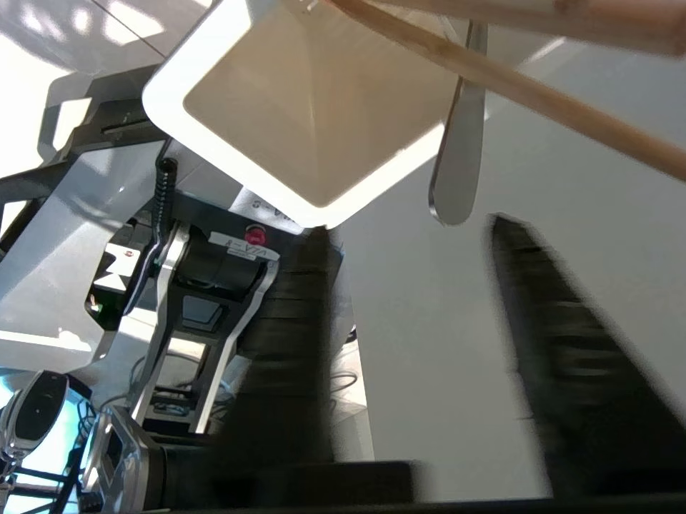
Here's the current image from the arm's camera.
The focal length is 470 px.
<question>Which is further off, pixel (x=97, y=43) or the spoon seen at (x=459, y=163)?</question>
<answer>pixel (x=97, y=43)</answer>
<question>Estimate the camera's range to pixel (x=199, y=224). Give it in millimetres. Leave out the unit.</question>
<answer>617</answer>
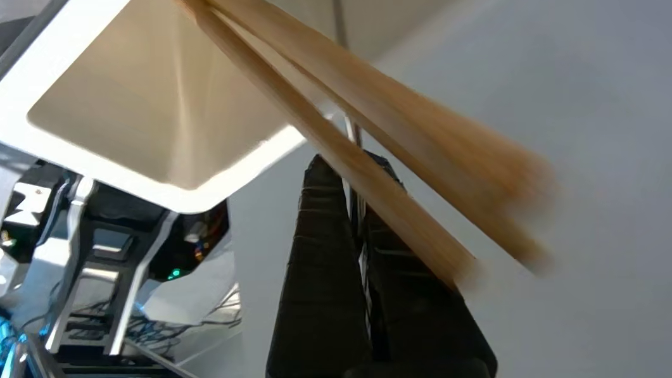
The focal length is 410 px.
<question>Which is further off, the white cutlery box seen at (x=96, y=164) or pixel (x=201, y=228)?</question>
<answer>pixel (x=201, y=228)</answer>
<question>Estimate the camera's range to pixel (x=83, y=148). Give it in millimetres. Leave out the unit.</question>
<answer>121</answer>
